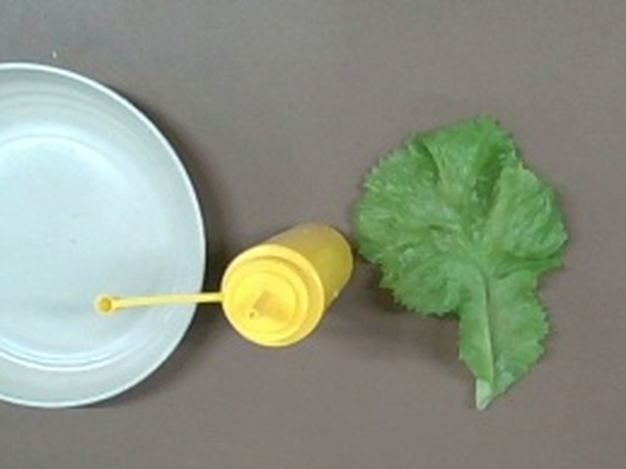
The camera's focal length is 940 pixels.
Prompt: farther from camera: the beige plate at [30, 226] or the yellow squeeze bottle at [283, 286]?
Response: the beige plate

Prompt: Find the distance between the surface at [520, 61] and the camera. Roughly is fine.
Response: approximately 55 cm

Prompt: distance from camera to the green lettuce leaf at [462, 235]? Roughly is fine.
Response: approximately 55 cm

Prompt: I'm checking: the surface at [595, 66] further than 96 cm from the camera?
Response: no

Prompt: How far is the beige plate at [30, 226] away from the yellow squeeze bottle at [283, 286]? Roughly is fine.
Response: approximately 23 cm

